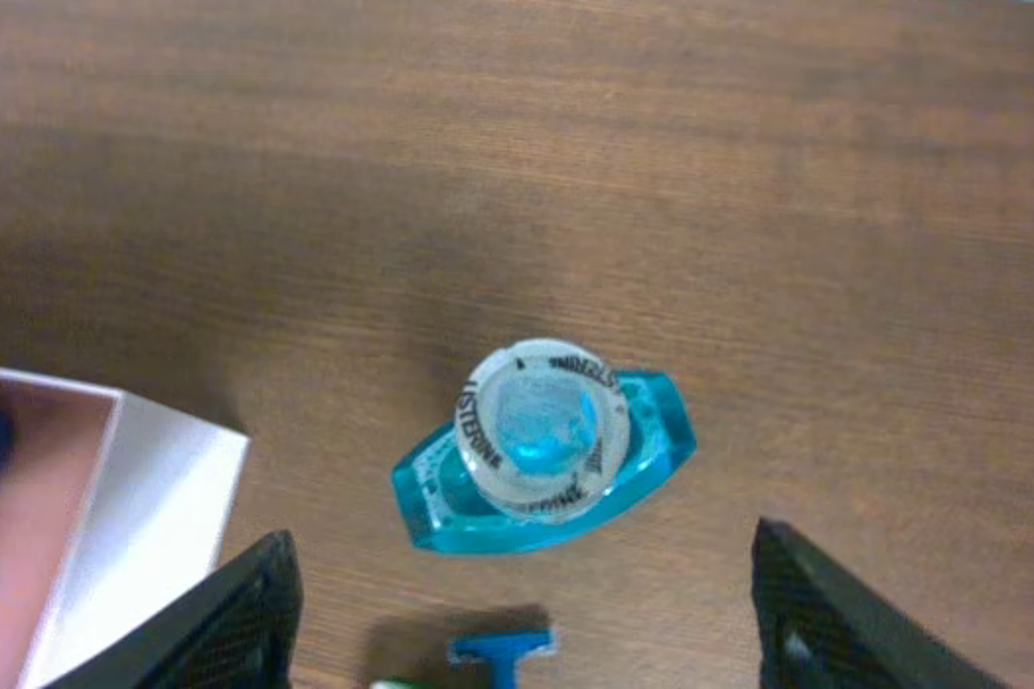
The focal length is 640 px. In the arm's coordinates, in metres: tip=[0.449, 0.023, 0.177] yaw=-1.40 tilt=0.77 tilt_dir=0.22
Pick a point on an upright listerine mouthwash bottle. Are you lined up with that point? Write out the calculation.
Upright listerine mouthwash bottle: pixel (545, 449)
Going straight down, the gripper lands at: (513, 562)
Error right in the picture ≈ 0.007 m
Error up in the picture ≈ 0.019 m
Picture right, in the arm's axes = (cos(yaw), sin(yaw)) = (cos(-1.40), sin(-1.40)) = (0.170, -0.985)
Picture up, in the arm's axes = (-sin(yaw), cos(yaw)) = (0.985, 0.170)
Move = error right * picture right + error up * picture up = 0.007 * (0.170, -0.985) + 0.019 * (0.985, 0.170) = (0.020, -0.004) m
Goal = tip + move = (0.449, 0.023) + (0.020, -0.004) = (0.469, 0.019) m
Distance to move = sqrt(0.020^2 + (-0.004)^2) = 0.02040 m
Lined up (within 0.02 m)? 0.02040 >= 0.02, so no
